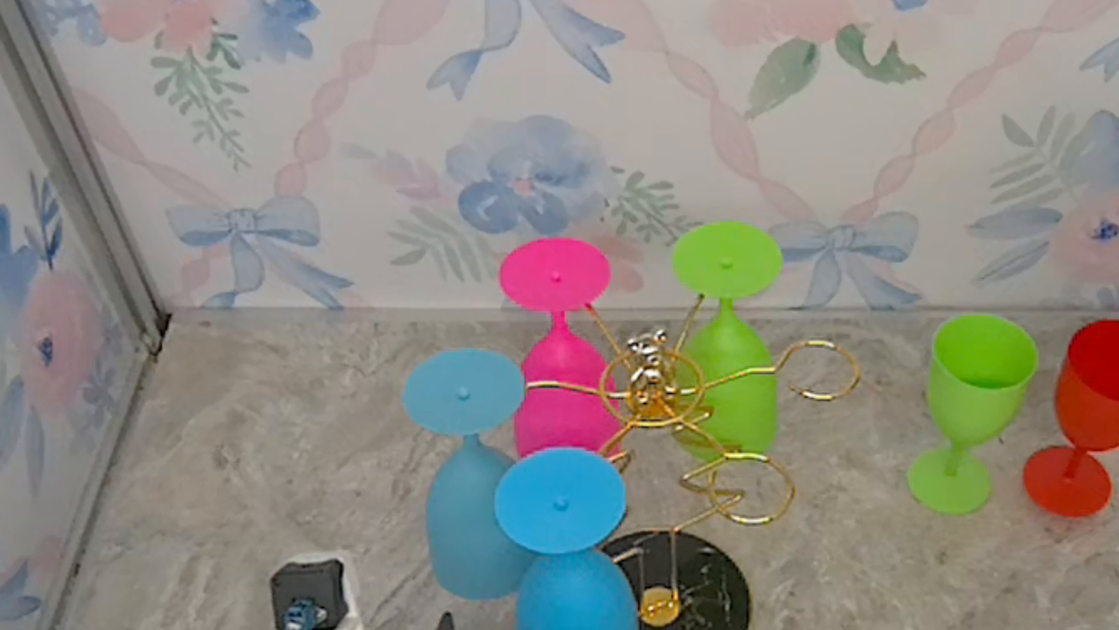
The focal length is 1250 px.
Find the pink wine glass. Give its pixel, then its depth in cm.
(568, 396), 77.5 cm
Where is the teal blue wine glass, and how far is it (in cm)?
(468, 395), 77.3 cm
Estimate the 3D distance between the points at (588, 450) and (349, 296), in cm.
61.0
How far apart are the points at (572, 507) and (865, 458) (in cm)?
47.4
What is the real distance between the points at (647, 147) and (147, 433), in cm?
52.9
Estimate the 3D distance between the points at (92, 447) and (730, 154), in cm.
66.0
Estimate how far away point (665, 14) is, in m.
1.028
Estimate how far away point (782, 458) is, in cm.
113.0
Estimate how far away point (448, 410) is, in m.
0.773
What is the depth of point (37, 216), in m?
1.083
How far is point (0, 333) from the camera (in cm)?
102.3
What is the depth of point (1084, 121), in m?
1.103
